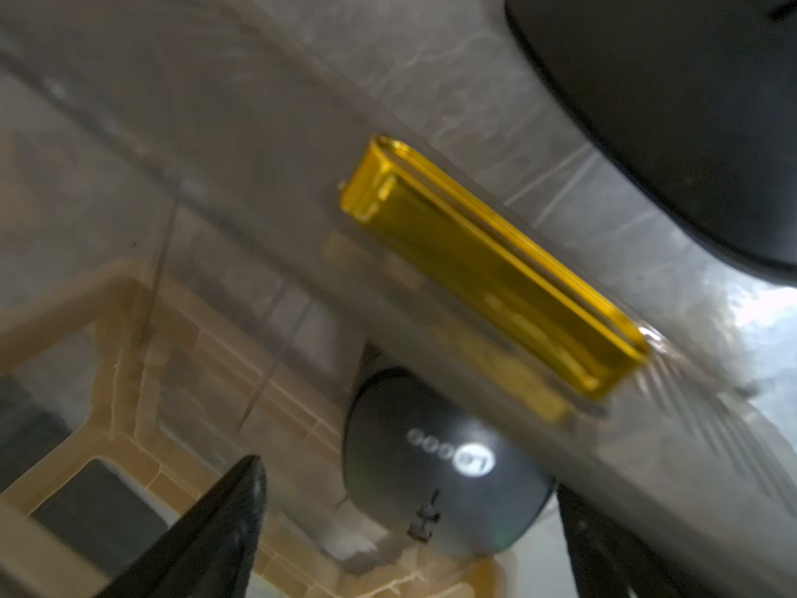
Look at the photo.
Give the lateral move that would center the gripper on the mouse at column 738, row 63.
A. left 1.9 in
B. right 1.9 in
B. right 1.9 in
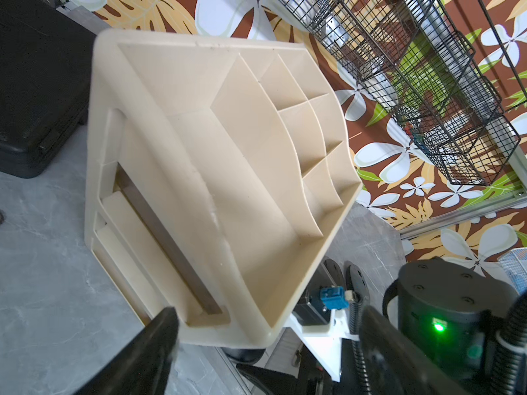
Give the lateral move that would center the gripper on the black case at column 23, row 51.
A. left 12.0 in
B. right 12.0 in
A. left 12.0 in
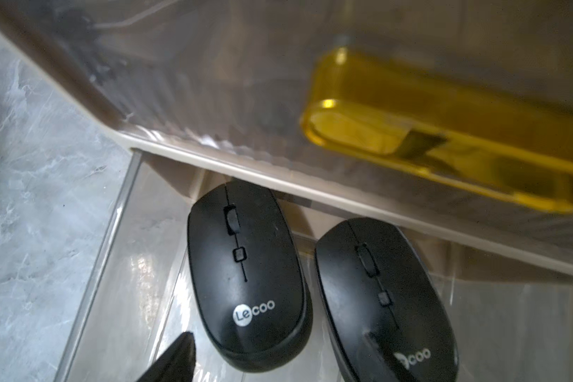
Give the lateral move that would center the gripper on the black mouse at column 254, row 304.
left 0.4 in
